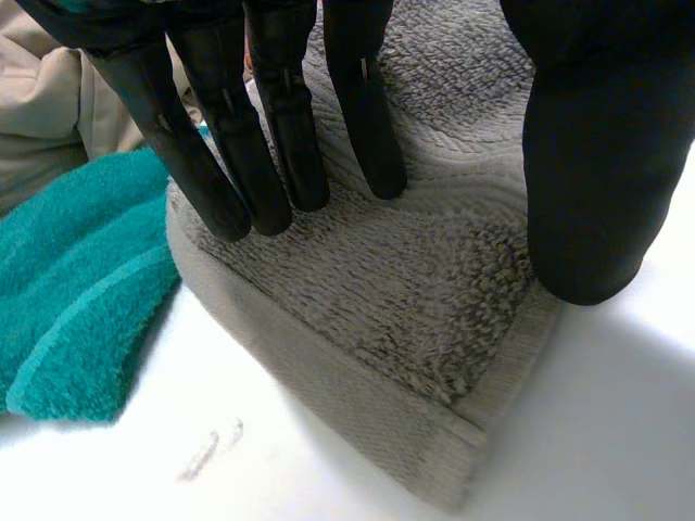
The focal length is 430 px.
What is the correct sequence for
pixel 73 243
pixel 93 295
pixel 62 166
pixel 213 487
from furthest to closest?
pixel 62 166 → pixel 73 243 → pixel 93 295 → pixel 213 487

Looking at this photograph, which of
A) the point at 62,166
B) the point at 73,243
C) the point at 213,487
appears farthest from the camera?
the point at 62,166

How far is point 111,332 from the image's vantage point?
0.17 metres

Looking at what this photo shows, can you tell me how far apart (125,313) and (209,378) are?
52mm

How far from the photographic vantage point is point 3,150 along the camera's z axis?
0.31 metres

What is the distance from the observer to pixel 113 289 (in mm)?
178

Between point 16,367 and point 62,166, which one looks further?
point 62,166

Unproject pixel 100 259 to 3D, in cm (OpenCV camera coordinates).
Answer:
(-12.1, -0.2, 20.7)

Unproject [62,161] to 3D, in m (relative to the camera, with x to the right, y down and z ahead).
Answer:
(-0.231, -0.083, 0.341)

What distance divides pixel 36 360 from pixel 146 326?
39 mm

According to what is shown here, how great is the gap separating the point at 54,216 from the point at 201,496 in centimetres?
20.4

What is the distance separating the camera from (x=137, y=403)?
156 mm

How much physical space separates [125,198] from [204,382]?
158 millimetres

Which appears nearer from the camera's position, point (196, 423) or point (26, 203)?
point (196, 423)

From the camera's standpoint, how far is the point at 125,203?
0.836 feet

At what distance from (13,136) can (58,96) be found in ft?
0.16

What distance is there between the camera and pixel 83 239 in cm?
23.9

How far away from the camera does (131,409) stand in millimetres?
154

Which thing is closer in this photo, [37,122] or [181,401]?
[181,401]

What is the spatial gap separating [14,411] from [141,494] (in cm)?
7.4

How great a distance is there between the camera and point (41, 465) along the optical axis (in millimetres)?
155

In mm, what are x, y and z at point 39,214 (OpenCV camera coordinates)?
(-183, -30, 251)

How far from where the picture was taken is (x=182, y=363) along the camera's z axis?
0.16 m
